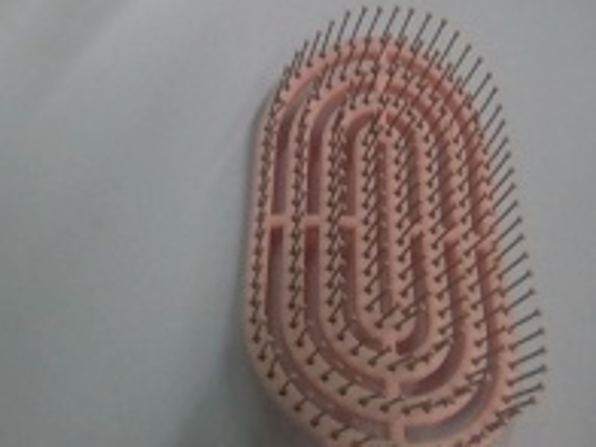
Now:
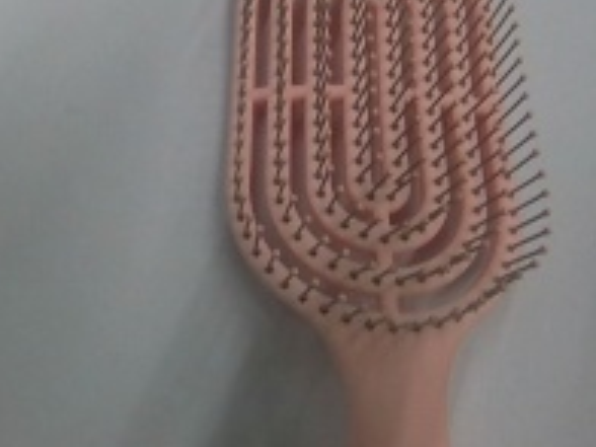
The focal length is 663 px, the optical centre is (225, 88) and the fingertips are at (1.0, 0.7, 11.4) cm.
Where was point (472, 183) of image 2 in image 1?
[474, 317]
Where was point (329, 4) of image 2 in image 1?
[343, 141]
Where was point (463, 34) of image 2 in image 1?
[464, 176]
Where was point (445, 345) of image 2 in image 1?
out of view
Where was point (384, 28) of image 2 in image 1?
[393, 166]
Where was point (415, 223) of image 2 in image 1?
[420, 354]
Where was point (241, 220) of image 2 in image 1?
[257, 342]
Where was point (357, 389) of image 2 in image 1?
out of view
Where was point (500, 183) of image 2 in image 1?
[499, 320]
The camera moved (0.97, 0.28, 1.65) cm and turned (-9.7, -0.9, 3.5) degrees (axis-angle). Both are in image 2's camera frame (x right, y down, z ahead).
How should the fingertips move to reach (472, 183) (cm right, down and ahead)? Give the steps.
Match in image 1: (474, 317)
Lens distortion: small
Corrected for the turn = (474, 317) rotated by (9.7, 0.9, -3.5) degrees = (485, 183)
Parallax in x = 485 - 472 = 13 px
Pixels from centre = 485 - 225 = 260 px
Depth = (focal length · move right - pixels from centre · move ahead) / parallax = (663 · 0.97 - 260 · 1.65) / 13 = (643.11 - 429) / 13 = 214.11 / 13 = 16.5 cm
Right of the camera = (x - centre x) · depth / focal length = (472 - 225) · 16.5 / 663 = 6.1 cm
Down from the camera = (y - centre y) · depth / focal length = (183 - 88) · 16.5 / 663 = 2.4 cm
From the fingertips = (right, down, depth) - fingertips = (6.1, 2.4, 16.5) - (1.0, 0.7, 11.4) = (5.1, 1.7, 5.1) cm
Between the fingers? no
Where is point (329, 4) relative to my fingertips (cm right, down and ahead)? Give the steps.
Match in image 1: (343, 141)
Lens distortion: small
Corrected for the turn = (343, 141) rotated by (9.7, 0.9, -3.5) degrees = (354, 21)
Parallax in x = 354 - 329 = 25 px
Pixels from centre = 354 - 225 = 129 px
Depth = (focal length · move right - pixels from centre · move ahead) / parallax = (663 · 0.97 - 129 · 1.65) / 25 = (643.11 - 212.85) / 25 = 430.26 / 25 = 17.2 cm
Right of the camera = (x - centre x) · depth / focal length = (329 - 225) · 17.2 / 663 = 2.7 cm
Down from the camera = (y - centre y) · depth / focal length = (4 - 88) · 17.2 / 663 = -2.2 cm
From the fingertips = (right, down, depth) - fingertips = (2.7, -2.2, 17.2) - (1.0, 0.7, 11.4) = (1.7, -2.9, 5.8) cm
Between the fingers? no
